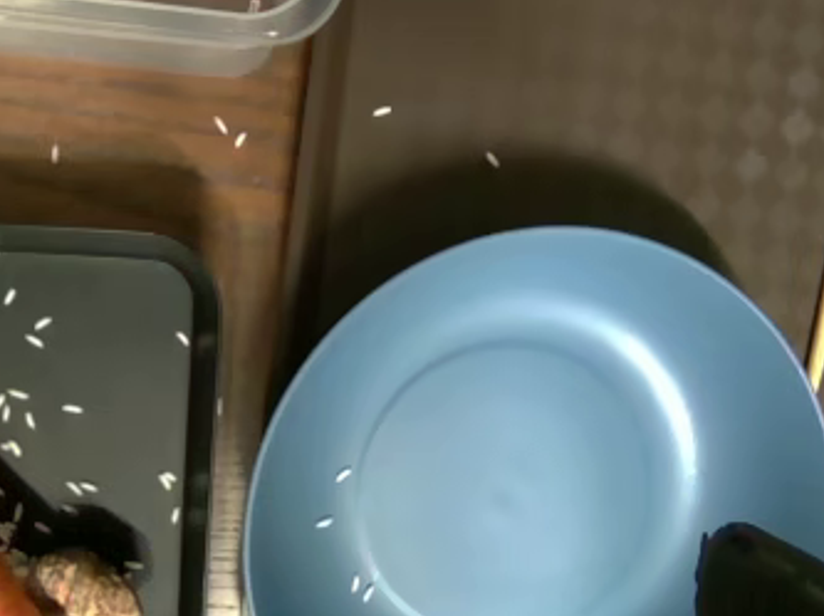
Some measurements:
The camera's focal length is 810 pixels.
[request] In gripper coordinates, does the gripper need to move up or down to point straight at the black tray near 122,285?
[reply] Shift down.
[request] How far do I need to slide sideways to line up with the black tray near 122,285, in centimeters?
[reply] Approximately 6.9 cm left.
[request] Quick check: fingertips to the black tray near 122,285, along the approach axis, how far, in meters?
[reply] Roughly 0.185 m ahead of the tips.
